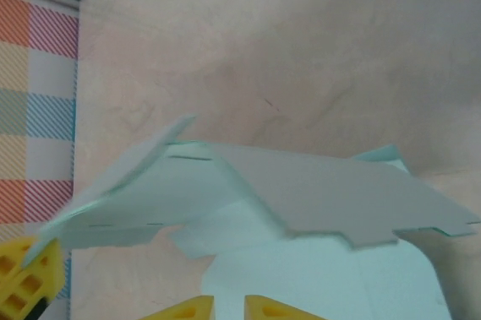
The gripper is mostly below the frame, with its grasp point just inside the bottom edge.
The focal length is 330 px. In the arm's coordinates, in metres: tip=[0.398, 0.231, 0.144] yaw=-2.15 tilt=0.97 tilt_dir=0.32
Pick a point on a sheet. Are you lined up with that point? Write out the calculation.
Sheet: pixel (338, 295)
Spot straight below the gripper: (411, 262)
Offset right in the image ≈ -0.046 m
Offset up in the image ≈ -0.026 m
Image right, in the arm's axes = (cos(yaw), sin(yaw)) = (cos(-2.15), sin(-2.15)) = (-0.547, -0.837)
Image up, in the arm's axes = (-sin(yaw), cos(yaw)) = (0.837, -0.547)
Move = offset right · image right + offset up · image up = -0.046 · (-0.547, -0.837) + (-0.026) · (0.837, -0.547) = (0.003, 0.053) m
Goal = tip + move = (0.398, 0.231) + (0.003, 0.053) = (0.401, 0.284) m
Length of the move = √(0.003² + 0.053²) = 0.053 m
Lined up (within 0.02 m)? 0.053 ≥ 0.02, so no
